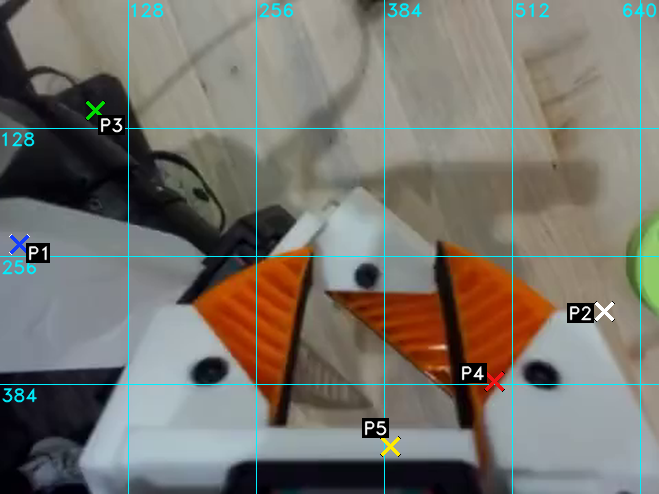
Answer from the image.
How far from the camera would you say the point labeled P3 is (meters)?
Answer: Close to 0.405 metres.
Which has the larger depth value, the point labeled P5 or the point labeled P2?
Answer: The point labeled P2 is further away.
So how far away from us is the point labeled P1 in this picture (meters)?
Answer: 0.157 metres.
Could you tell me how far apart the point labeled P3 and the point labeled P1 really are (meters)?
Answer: About 0.285 metres.
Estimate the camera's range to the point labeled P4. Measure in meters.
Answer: I'd estimate 0.119 metres.
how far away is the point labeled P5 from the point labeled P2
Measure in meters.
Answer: I get 0.323 metres.
